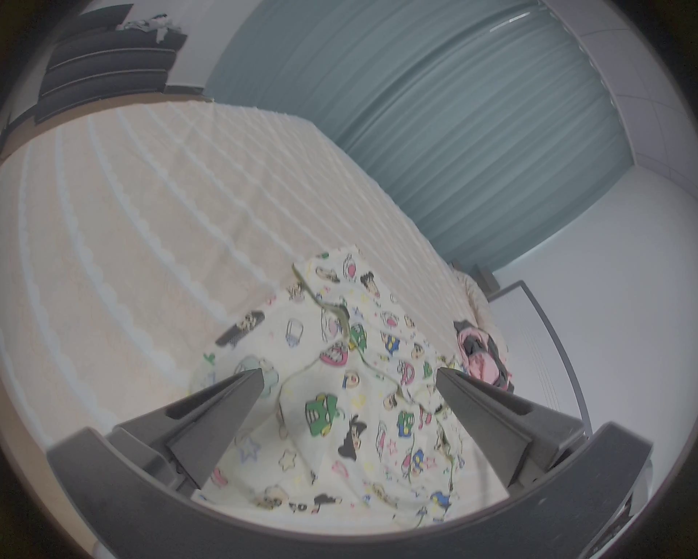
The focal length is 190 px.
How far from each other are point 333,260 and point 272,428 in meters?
0.29

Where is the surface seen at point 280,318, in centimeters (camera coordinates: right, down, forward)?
(-8.4, 4.9, 22.8)

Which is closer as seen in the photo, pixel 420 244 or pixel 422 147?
pixel 420 244

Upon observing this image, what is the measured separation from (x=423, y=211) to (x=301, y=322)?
149.0 cm

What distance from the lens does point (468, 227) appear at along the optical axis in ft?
4.59

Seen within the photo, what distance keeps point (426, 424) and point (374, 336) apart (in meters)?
0.21

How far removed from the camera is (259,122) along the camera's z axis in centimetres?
49.8

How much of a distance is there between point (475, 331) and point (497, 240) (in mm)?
1234

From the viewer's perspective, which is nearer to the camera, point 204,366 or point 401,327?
point 204,366

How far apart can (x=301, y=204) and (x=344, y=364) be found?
33.9 centimetres

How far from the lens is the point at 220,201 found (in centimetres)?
24.9

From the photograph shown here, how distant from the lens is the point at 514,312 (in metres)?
1.15

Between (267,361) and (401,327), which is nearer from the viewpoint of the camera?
(267,361)

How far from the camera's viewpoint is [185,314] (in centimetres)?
15.3

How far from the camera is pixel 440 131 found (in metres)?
1.03

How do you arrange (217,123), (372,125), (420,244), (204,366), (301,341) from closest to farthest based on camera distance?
(204,366) → (301,341) → (217,123) → (420,244) → (372,125)

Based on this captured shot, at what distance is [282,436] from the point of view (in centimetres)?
14.6

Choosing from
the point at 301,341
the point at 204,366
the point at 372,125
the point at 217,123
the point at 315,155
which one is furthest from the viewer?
the point at 372,125

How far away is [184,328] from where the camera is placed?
0.478 feet

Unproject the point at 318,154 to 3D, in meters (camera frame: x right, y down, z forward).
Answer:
(-0.117, -0.513, 0.684)

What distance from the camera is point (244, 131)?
404mm

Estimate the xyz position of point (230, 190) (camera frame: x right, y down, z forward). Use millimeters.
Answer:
(-200, -151, 273)

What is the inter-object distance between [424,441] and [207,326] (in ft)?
1.28
